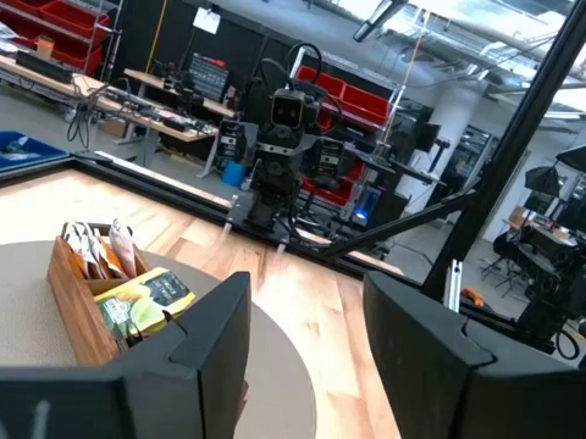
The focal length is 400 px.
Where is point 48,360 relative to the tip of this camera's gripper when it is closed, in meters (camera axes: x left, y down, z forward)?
(0.198, 0.091, 0.189)

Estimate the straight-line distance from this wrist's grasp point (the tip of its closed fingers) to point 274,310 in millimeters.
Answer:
426

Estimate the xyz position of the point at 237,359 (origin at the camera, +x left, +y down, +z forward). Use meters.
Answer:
(0.012, 0.030, 0.085)

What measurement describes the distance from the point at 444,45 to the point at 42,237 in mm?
5152

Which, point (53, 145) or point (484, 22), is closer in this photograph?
point (53, 145)

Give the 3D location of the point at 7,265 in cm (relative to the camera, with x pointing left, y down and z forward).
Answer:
(28.9, 4.6, 38.2)

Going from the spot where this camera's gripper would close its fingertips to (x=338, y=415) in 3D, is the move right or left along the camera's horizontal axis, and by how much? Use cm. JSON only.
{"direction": "right", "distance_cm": 3.9}

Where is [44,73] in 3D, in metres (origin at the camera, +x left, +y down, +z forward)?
(1.248, -0.733, 1.909)

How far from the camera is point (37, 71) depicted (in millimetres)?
1902

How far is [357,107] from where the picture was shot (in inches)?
162.19

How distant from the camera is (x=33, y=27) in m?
3.750

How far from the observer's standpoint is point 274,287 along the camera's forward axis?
58.6cm

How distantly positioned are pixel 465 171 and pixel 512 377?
5323 mm

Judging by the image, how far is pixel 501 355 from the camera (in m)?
0.062

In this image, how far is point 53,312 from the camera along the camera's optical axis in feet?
1.146

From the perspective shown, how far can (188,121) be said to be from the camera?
2163 millimetres

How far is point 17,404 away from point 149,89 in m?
4.245

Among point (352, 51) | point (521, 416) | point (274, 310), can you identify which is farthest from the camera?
point (352, 51)

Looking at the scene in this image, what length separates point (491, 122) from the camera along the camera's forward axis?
485.9cm

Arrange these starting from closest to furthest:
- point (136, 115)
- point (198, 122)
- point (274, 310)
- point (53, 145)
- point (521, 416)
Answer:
point (521, 416) → point (274, 310) → point (136, 115) → point (198, 122) → point (53, 145)

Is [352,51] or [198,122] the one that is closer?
[198,122]

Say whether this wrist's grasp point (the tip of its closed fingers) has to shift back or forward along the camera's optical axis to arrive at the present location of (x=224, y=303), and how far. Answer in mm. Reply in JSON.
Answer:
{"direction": "back", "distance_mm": 27}

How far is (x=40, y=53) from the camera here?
89.40 inches

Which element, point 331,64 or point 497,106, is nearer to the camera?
point 331,64

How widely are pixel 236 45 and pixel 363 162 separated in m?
1.899

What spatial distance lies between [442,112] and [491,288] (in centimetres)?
214.8

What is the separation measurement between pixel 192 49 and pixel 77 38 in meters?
1.136
